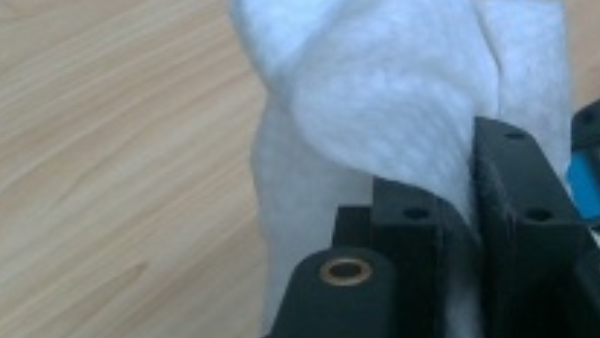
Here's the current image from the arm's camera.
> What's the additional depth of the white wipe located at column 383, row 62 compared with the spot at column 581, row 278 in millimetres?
24 mm
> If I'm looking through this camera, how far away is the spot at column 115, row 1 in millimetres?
331 mm
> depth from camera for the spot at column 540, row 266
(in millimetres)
70 mm
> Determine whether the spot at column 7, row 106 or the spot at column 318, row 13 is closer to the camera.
the spot at column 318, row 13
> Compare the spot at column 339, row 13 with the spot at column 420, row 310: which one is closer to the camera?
the spot at column 420, row 310
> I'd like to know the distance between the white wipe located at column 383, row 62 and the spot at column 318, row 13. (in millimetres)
17 mm
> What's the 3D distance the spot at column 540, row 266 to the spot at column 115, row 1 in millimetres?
303 mm
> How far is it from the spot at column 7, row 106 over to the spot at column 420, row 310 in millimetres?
259 mm
